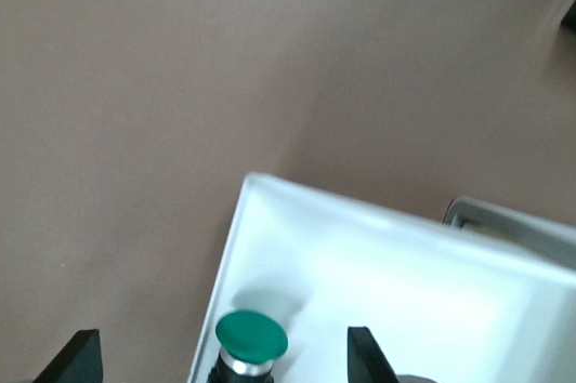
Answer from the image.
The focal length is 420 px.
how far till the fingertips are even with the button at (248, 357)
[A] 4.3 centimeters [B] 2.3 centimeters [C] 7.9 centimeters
[A] 4.3 centimeters
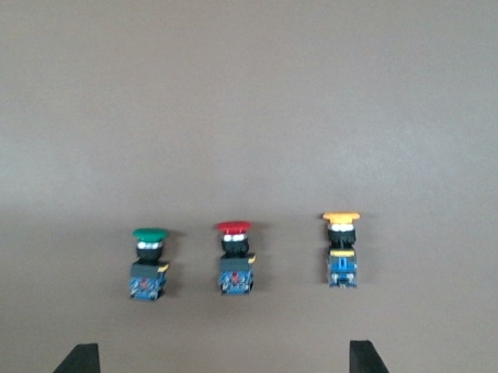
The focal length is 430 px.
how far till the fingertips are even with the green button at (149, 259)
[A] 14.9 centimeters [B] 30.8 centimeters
[B] 30.8 centimeters
